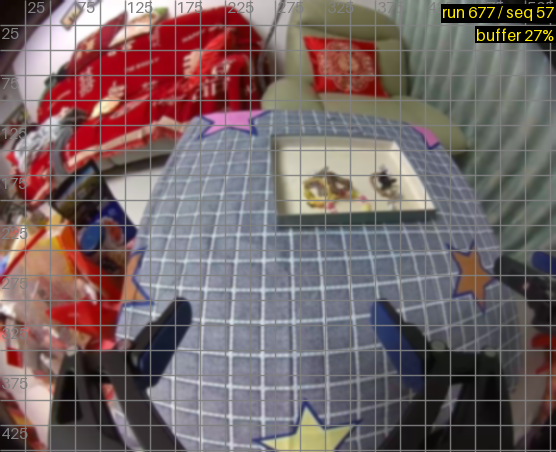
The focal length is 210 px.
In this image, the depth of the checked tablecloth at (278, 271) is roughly 11.4 inches.
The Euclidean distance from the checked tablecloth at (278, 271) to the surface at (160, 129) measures 40.2 inches.
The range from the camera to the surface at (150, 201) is 13.9 inches.
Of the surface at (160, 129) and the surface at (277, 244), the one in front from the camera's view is the surface at (277, 244).
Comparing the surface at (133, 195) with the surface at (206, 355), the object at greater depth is the surface at (133, 195).
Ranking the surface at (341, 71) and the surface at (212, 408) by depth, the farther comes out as the surface at (341, 71).
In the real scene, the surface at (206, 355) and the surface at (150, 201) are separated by 11.6 inches, point to point.
